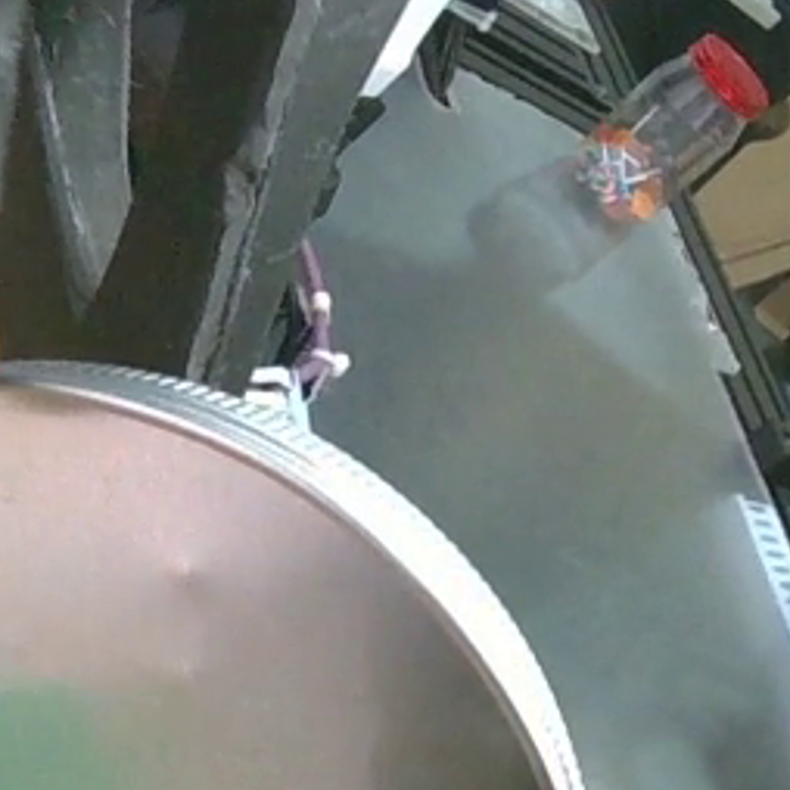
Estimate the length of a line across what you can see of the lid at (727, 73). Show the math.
Real size ≈ 6.8 cm
Edge pixels: (701, 38), (757, 113)
Apparent size = √((757 - 701)² + (113 - 38)²) = 94 px
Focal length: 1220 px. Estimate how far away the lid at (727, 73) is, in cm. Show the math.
Distance = focal length × real size / apparent size = 1220 × 6.8 / 94 = 88.3 cm
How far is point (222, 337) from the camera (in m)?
0.098
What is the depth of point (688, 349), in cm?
85.8
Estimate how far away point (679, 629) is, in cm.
65.5
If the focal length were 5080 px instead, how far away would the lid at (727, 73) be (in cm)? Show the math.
Distance = focal length × real size / apparent size = 5080 × 6.8 / 94 = 367.5 cm
